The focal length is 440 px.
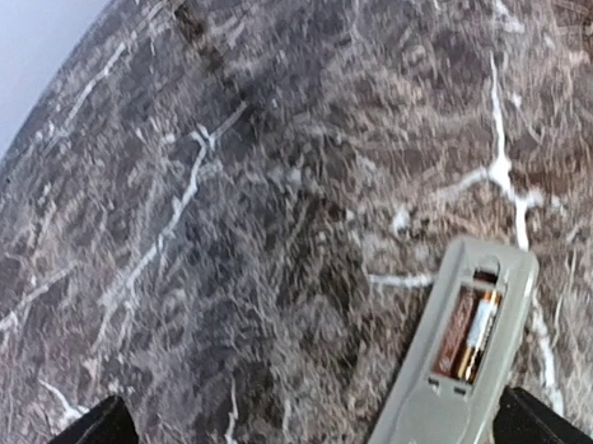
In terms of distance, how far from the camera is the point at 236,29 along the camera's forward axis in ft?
1.356

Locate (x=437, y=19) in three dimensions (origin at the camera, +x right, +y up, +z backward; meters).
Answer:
(0.114, 0.163, -0.315)

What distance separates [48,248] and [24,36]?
390mm

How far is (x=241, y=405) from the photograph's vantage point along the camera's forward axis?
23.0 centimetres

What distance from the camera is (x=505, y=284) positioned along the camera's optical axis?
0.187 metres

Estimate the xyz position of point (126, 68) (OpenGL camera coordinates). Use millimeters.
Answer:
(-202, 179, -467)

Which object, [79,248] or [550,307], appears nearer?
[550,307]

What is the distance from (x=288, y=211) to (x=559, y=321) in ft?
0.572

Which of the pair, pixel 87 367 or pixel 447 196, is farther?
pixel 87 367

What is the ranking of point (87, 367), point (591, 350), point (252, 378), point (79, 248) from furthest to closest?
point (79, 248), point (87, 367), point (252, 378), point (591, 350)

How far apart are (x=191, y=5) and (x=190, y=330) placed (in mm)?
404

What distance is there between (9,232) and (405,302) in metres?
0.413

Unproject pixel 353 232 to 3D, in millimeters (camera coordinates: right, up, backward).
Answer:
(33, -6, -256)

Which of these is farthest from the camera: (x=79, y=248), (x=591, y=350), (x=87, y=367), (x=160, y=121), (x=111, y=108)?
(x=111, y=108)

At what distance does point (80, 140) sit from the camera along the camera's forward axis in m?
0.429

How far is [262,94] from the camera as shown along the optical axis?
1.131ft

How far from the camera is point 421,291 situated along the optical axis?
224mm

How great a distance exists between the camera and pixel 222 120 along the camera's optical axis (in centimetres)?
34.9

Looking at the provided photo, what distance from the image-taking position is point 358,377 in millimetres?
215

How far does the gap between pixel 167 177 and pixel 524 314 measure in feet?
0.905

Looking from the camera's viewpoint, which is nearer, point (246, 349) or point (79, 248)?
point (246, 349)

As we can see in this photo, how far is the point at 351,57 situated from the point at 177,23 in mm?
259

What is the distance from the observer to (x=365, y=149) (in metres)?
0.280
